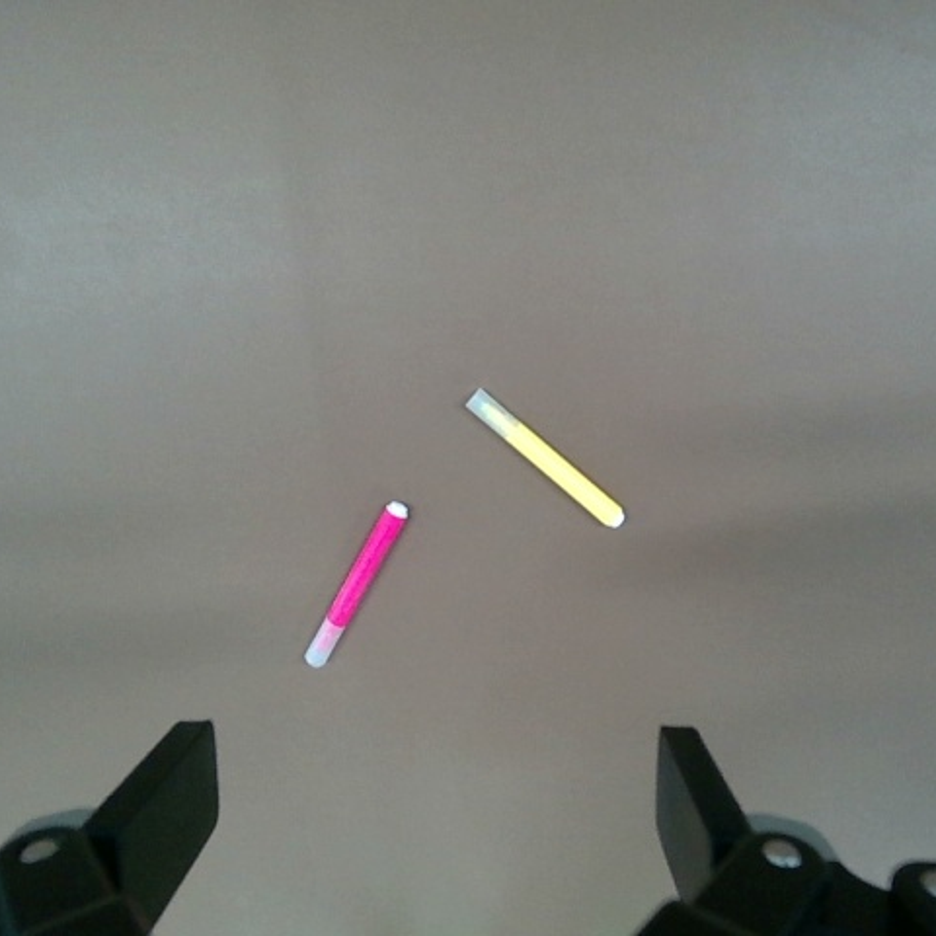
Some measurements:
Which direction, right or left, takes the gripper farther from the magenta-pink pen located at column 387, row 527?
right
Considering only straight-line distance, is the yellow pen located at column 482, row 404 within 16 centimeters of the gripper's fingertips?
No
